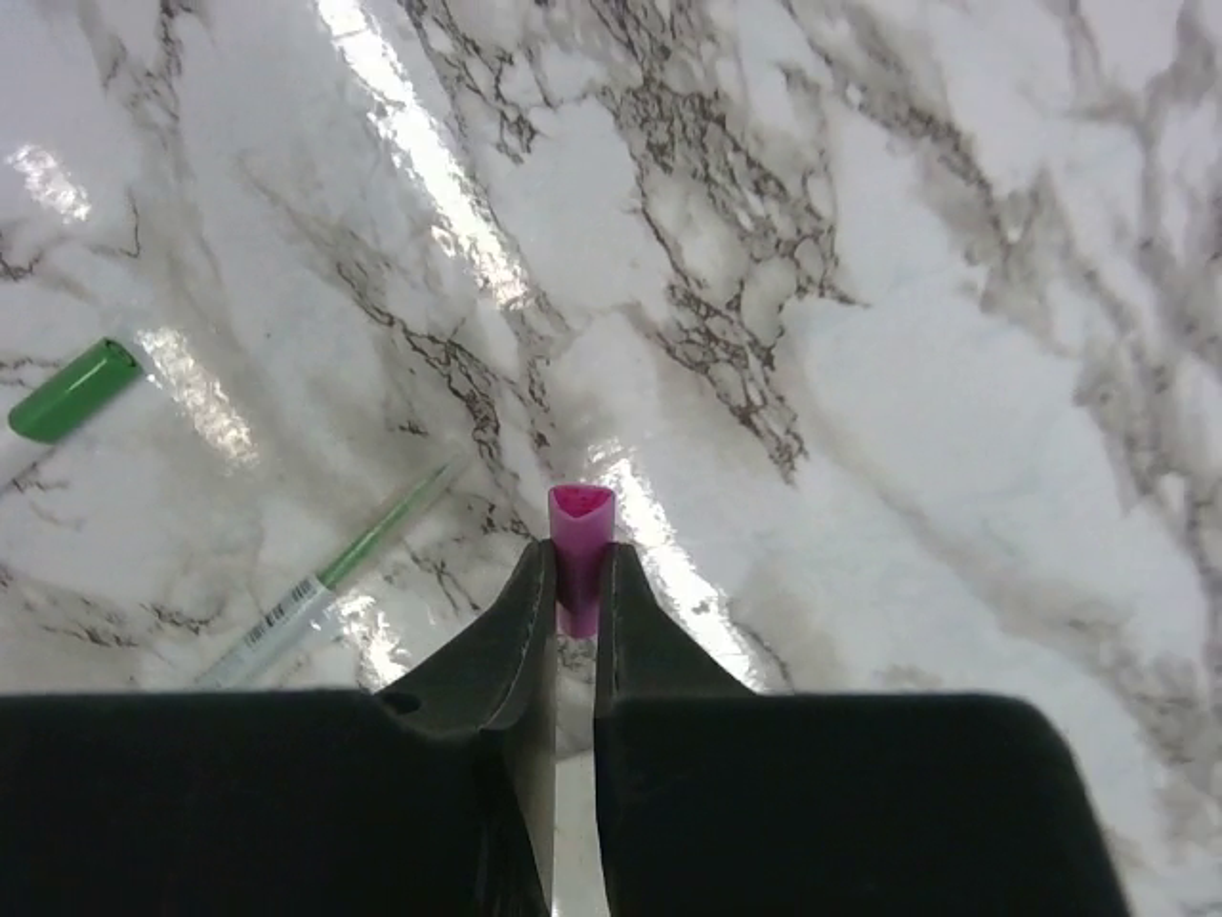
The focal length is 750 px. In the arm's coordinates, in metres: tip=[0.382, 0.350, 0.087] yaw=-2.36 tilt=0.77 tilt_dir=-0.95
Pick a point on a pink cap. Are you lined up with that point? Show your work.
Pink cap: at (581, 512)
Going straight down, the gripper lands at: (557, 502)
Offset right in the picture ~ -0.001 m
Offset up in the picture ~ 0.011 m
Picture right, in the arm's axes = (cos(yaw), sin(yaw)) = (cos(-2.36), sin(-2.36)) = (-0.710, -0.704)
Picture up, in the arm's axes = (-sin(yaw), cos(yaw)) = (0.704, -0.710)
Move = offset right * picture right + offset up * picture up = -0.001 * (-0.710, -0.704) + 0.011 * (0.704, -0.710) = (0.008, -0.007) m
New position = tip + move = (0.382, 0.350) + (0.008, -0.007) = (0.390, 0.343) m
Length of the move = sqrt(0.008**2 + (-0.007)**2) = 0.011 m
Lined up (within 0.02 m)? 0.011 < 0.02, so yes
